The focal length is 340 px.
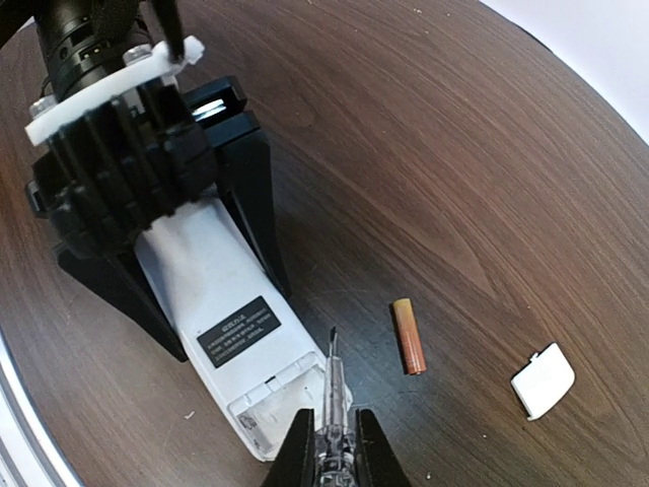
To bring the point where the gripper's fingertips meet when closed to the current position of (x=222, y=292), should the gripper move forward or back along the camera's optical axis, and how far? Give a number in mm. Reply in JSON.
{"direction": "forward", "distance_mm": 60}

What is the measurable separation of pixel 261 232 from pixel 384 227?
0.318 ft

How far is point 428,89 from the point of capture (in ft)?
0.946

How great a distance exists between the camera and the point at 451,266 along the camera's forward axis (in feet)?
0.704

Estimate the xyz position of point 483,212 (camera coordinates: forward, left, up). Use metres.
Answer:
(0.237, -0.114, 0.021)

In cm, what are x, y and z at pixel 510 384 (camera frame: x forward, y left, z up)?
(18.6, -11.5, -9.1)

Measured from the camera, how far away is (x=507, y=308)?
207 mm

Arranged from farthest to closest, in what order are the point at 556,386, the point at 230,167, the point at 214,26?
the point at 214,26
the point at 556,386
the point at 230,167

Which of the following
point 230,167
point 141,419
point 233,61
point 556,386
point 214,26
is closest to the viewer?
point 230,167

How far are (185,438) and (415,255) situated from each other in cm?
17.4

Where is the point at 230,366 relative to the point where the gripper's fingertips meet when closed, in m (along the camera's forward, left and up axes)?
(0.049, 0.045, -0.001)

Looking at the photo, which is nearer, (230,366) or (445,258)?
(230,366)

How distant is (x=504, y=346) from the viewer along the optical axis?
196 mm

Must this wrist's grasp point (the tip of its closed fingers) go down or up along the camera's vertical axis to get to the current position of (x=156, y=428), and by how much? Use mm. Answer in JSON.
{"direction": "down", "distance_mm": 45}

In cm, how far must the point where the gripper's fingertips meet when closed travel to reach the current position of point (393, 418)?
9.5

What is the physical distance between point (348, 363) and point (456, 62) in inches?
12.64

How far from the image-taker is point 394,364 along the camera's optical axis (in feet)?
0.602

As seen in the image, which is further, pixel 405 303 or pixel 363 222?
pixel 363 222

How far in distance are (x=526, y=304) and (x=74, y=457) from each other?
304 millimetres

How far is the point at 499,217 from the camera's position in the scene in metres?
0.238

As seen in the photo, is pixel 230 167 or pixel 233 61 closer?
pixel 230 167

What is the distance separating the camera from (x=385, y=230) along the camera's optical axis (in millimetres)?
218

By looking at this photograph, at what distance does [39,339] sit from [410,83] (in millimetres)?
353

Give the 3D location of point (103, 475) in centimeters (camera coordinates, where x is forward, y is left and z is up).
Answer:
(13.1, 12.5, -12.9)

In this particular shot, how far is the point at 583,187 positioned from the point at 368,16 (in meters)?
0.297

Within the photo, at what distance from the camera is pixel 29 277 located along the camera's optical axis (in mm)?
168

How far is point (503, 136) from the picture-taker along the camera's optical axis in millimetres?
279
